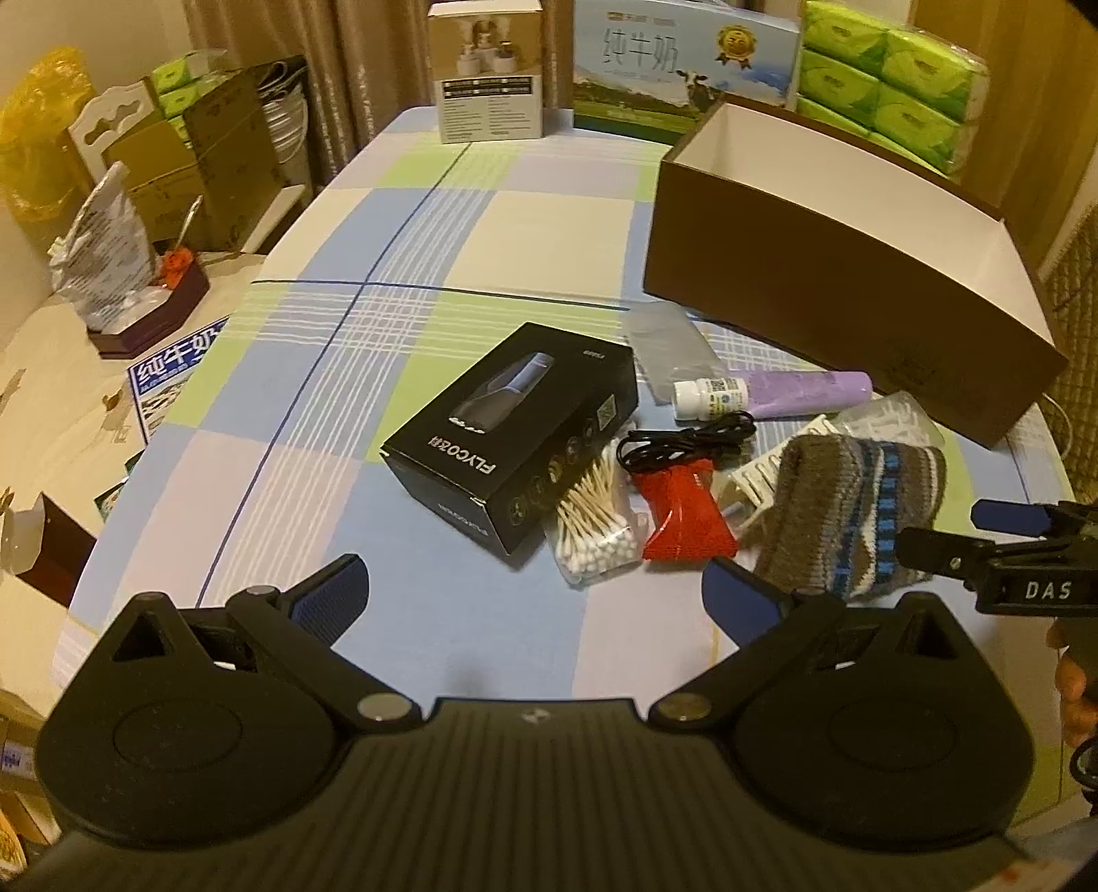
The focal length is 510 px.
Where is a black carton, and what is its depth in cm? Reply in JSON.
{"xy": [521, 426], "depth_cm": 25.2}
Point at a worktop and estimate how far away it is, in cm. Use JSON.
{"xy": [480, 227], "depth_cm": 45.8}
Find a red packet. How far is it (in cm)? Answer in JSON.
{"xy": [679, 508], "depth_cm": 25.2}
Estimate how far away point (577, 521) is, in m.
0.26
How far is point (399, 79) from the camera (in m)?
1.30
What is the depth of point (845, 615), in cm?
8.0
